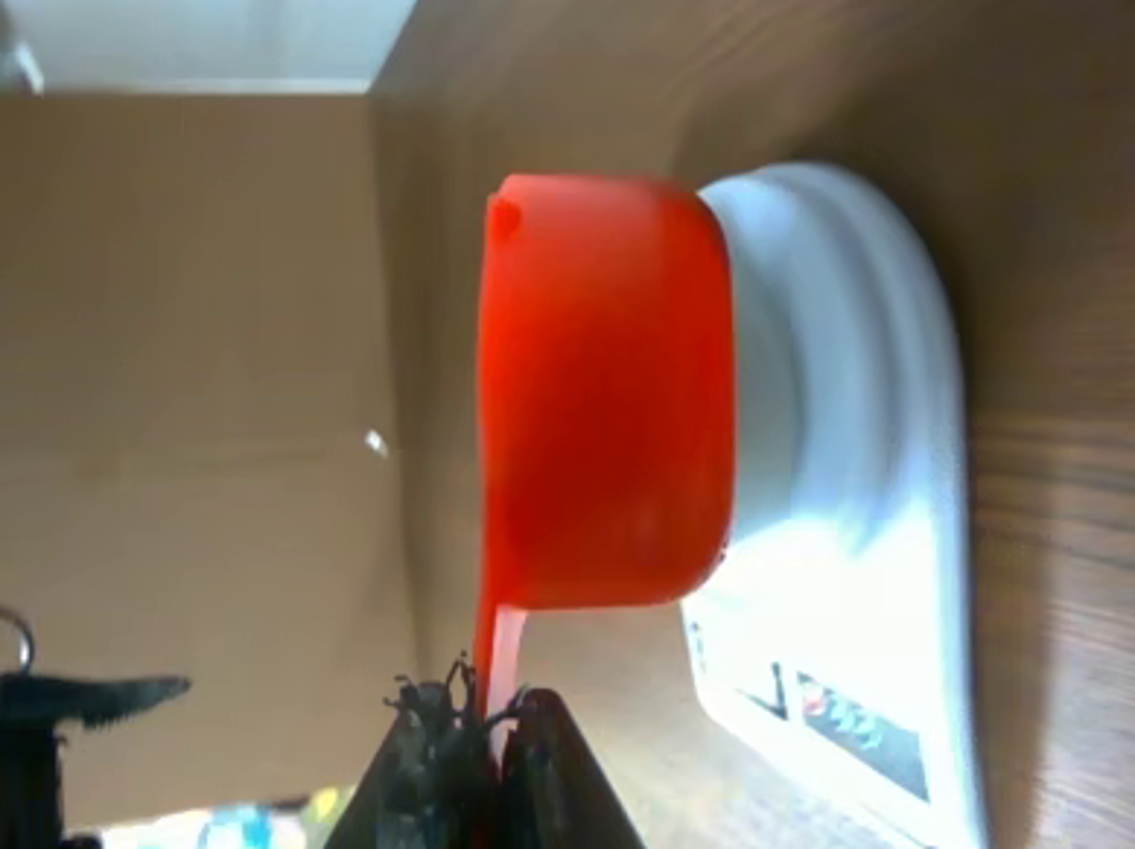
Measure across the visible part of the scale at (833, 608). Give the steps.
Physical span ≈ 22.1 cm
Edge pixels: (804, 163), (838, 804)
Apparent span = √((838 − 804)² + (804 − 163)²) = 642 px
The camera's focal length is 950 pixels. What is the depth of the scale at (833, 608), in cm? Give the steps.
Depth = focal length × physical span / apparent span = 950 × 22.1 / 642 = 32.7 cm
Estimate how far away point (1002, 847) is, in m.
0.280
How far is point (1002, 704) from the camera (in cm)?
27.5
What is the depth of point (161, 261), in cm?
106.4
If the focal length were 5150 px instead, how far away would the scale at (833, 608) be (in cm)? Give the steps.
Depth = focal length × physical span / apparent span = 5150 × 22.1 / 642 = 177.3 cm
